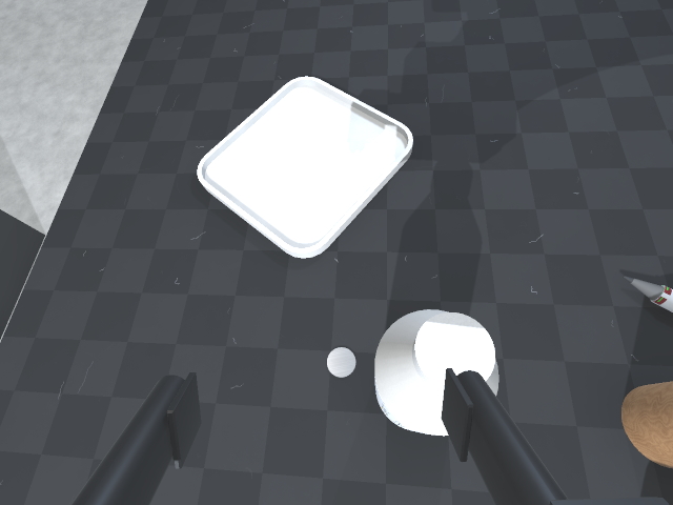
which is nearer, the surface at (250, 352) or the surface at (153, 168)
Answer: the surface at (250, 352)
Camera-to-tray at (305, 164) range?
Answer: 39.6 centimeters
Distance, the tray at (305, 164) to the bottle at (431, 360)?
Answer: 29.7 centimeters
